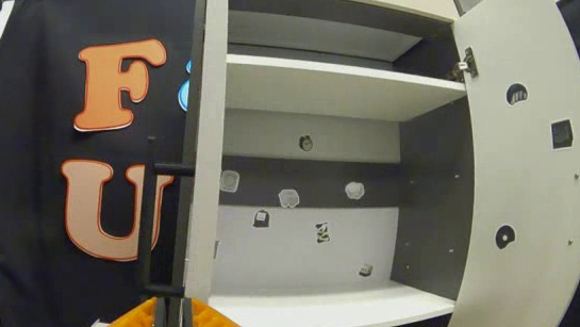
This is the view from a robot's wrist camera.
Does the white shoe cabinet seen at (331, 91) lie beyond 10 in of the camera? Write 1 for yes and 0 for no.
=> 1
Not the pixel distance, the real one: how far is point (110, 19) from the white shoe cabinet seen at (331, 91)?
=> 30.6 in
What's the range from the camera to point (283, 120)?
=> 30.5 in
